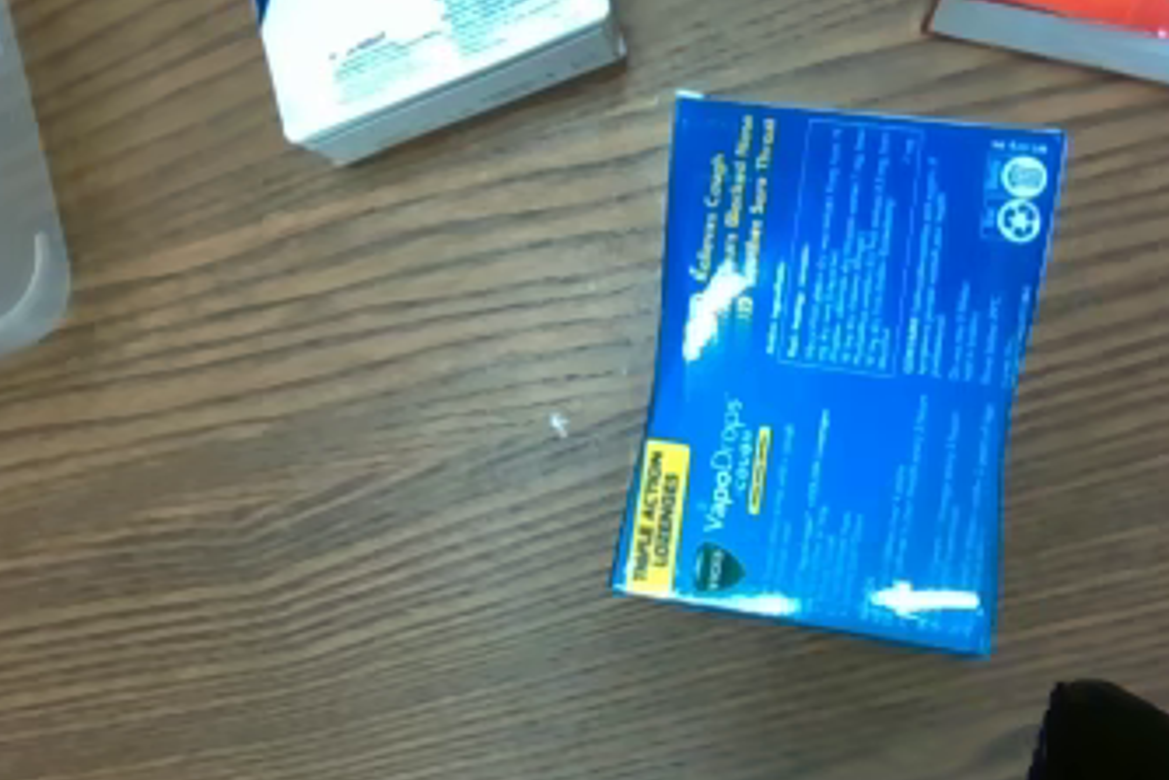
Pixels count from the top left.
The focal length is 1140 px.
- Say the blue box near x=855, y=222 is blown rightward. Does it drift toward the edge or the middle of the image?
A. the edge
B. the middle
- A
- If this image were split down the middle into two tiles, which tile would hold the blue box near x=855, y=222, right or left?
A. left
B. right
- B
